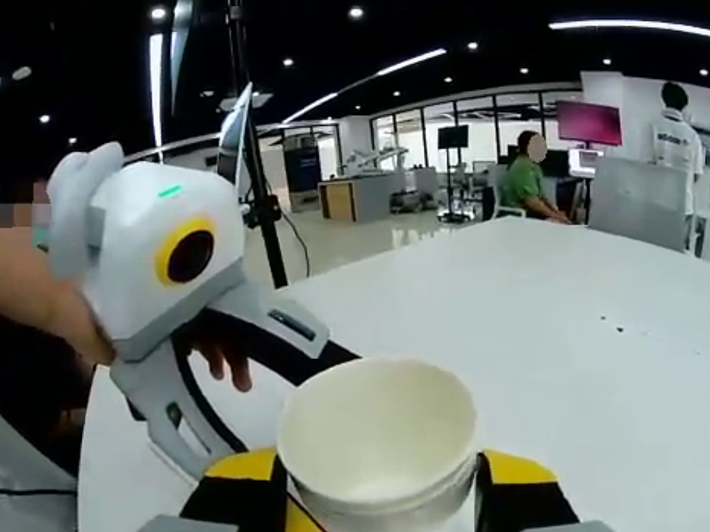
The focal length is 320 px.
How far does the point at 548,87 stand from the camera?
4083mm

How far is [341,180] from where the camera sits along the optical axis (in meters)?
5.078

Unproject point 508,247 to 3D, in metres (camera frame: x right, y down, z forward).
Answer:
(0.346, -0.049, 0.668)

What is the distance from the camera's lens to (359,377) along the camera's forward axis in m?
0.123

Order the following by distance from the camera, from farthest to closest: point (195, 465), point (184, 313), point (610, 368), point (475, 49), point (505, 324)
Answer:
point (475, 49), point (505, 324), point (610, 368), point (184, 313), point (195, 465)

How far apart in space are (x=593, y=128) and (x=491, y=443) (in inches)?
115.84

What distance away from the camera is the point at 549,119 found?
167.15 inches

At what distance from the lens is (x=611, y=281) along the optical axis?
42.7 centimetres

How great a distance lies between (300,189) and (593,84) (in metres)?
5.181

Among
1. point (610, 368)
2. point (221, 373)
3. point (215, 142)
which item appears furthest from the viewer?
point (215, 142)

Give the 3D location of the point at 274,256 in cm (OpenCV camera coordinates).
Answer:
(-19.7, -2.6, 76.9)

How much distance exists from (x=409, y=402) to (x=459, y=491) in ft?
0.136

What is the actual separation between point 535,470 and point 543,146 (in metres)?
2.591

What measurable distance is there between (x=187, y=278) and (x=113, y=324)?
38 mm

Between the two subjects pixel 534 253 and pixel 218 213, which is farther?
pixel 534 253

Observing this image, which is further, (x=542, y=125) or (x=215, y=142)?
(x=215, y=142)

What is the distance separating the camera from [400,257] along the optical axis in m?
0.674

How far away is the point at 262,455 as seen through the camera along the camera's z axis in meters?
0.094

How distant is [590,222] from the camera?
1.118 metres

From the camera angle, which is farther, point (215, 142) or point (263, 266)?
point (215, 142)

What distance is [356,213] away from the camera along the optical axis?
504.4cm

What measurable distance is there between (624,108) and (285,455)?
5.200 metres

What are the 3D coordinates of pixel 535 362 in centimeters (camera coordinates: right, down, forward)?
(18.5, 9.6, 27.9)
